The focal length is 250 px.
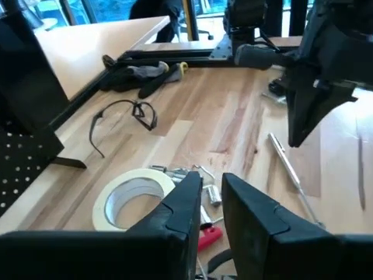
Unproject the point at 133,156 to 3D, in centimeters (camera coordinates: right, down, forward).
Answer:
(-10.0, 3.1, 47.1)

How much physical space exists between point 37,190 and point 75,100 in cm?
29.3

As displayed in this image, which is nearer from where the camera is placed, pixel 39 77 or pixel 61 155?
pixel 39 77

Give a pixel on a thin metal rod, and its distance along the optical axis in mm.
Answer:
[290, 169], 379 mm

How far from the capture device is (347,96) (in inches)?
10.19

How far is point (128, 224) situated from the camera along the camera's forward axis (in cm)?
36.2

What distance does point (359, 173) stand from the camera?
356 millimetres

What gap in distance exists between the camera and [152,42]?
106.0 cm

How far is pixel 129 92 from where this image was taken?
2.185ft

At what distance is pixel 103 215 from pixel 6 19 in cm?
26.2

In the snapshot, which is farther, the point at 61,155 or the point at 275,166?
the point at 61,155

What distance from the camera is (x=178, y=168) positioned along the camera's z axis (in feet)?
1.395

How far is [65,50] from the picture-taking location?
3.518ft

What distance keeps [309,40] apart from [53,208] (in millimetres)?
435

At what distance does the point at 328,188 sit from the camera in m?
0.348

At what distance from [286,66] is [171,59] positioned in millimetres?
511

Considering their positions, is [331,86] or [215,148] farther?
[215,148]

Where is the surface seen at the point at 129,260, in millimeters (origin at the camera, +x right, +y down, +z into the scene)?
(-8, 17, 35)
